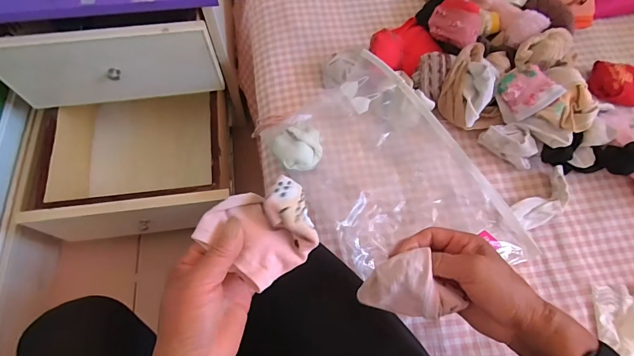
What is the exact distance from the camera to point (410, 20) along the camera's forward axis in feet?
2.14

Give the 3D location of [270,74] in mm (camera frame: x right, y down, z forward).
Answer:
(-83, -183, 636)

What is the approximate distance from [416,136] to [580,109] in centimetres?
22.5

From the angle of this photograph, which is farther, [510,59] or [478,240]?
[510,59]

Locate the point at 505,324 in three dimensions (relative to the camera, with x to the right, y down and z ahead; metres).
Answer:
(0.159, 0.123, 0.303)

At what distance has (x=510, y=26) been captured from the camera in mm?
586

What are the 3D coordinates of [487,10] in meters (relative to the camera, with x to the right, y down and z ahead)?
(0.288, -0.283, 0.607)

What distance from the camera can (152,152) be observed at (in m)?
0.83

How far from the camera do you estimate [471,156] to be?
1.883 feet

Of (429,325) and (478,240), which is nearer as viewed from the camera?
(478,240)

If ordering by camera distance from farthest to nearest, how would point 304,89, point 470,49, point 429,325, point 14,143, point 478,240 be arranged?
point 14,143, point 304,89, point 470,49, point 429,325, point 478,240

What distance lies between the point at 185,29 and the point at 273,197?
0.42 meters

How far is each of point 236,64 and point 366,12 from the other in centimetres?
32.1

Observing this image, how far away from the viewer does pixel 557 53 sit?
54.7 centimetres

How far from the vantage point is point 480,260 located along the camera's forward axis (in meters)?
0.31

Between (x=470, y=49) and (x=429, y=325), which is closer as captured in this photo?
(x=429, y=325)

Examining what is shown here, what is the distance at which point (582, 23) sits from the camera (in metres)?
0.65

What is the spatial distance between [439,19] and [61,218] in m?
0.73

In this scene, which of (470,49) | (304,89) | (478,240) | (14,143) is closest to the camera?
(478,240)

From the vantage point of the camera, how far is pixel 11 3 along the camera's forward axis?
1.777 feet

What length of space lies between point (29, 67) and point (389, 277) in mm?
649

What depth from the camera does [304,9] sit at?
673mm

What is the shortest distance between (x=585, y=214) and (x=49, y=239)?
97.9cm
